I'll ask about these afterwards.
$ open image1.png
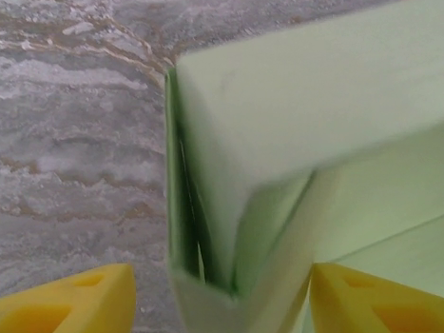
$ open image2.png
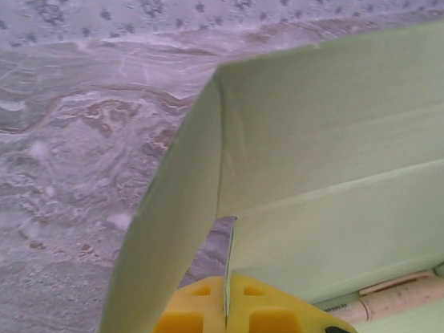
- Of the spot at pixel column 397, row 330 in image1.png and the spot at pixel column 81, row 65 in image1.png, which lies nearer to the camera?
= spot at pixel column 397, row 330 in image1.png
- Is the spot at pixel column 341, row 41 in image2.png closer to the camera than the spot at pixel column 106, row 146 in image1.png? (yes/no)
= yes
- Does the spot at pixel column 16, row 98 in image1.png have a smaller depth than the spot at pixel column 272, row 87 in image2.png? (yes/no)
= no
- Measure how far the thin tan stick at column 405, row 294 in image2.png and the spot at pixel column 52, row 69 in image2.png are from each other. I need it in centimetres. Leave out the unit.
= 37.6
